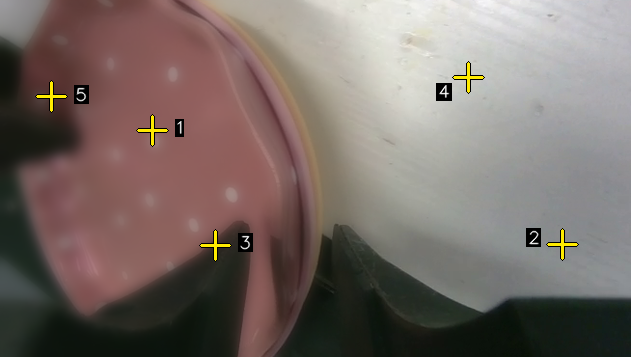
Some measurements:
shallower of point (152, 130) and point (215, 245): point (215, 245)
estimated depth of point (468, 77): 166mm
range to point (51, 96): 218mm
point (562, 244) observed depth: 166mm
